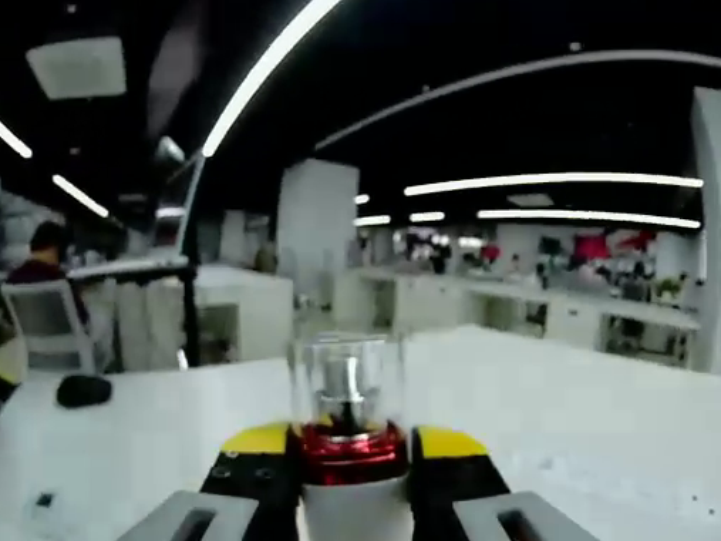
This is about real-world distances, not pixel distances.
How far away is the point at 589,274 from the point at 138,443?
474.4 cm

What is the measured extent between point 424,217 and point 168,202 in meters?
4.757

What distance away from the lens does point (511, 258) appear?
15.705ft

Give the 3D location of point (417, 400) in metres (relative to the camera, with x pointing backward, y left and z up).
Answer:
(-0.397, -0.082, -0.185)

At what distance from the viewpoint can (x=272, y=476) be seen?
6.4cm

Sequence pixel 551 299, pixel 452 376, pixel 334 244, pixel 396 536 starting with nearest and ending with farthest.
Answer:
pixel 396 536
pixel 452 376
pixel 551 299
pixel 334 244

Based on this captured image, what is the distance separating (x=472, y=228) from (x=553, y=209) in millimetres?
1536

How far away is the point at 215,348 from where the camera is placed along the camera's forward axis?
175.9cm

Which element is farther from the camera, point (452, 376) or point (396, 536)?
point (452, 376)

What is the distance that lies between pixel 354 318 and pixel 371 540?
11.920 ft

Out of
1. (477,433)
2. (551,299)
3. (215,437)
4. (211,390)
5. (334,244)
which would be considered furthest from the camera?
(334,244)

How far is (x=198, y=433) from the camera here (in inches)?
10.51

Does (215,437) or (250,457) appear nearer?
(250,457)

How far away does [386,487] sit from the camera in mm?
75

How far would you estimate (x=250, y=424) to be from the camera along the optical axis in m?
0.304

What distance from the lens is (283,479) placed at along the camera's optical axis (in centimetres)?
6.4

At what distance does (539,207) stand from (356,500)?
5.503m

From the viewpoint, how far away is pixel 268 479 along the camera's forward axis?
63mm

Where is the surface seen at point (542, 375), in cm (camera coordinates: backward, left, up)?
(-47.4, -34.8, -19.2)

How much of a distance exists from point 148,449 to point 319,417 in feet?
0.925

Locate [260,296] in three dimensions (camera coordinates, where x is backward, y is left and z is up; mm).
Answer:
(-1866, 640, -163)

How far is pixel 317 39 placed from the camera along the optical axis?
2.104m
